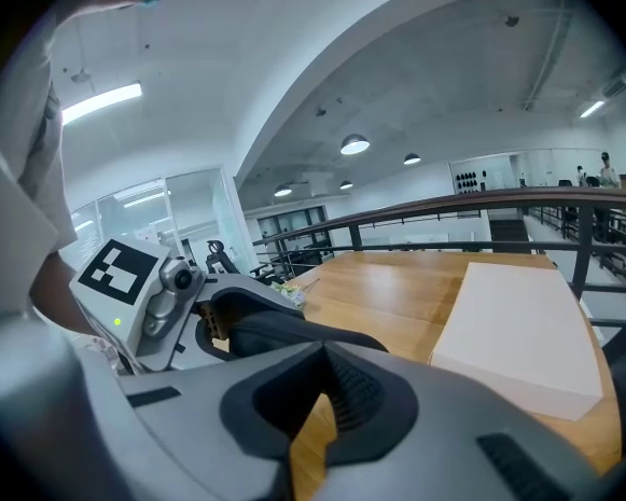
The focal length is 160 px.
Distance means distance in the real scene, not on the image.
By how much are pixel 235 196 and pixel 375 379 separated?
287.0cm

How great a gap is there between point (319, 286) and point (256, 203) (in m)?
4.924

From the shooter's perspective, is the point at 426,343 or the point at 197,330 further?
the point at 426,343

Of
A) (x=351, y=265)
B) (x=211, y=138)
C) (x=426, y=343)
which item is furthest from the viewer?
(x=211, y=138)

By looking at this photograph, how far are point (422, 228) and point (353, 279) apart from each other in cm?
568.7

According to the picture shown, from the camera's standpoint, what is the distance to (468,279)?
25.9cm

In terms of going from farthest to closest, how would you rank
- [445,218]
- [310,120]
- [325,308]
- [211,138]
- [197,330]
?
[445,218] → [310,120] → [211,138] → [325,308] → [197,330]

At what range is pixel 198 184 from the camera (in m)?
2.595

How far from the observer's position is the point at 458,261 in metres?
0.453

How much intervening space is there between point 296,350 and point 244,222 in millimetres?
2732

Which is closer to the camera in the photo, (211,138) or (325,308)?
(325,308)

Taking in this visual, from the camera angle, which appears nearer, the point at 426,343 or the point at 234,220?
the point at 426,343

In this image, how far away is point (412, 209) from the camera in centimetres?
71.7

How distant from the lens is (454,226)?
4.011m

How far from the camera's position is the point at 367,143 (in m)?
2.424

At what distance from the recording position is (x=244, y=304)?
161 millimetres

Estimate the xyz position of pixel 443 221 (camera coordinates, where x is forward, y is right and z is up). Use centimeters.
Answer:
(432.4, 418.2, 101.0)

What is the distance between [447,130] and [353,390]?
569.7 centimetres

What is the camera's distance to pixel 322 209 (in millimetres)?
6478

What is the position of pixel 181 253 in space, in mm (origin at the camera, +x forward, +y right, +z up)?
(2063, -1940, -20)

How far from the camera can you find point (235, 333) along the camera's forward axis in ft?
0.428

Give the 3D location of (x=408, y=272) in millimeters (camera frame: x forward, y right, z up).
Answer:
(508, 334, -72)

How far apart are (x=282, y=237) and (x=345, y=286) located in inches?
57.51
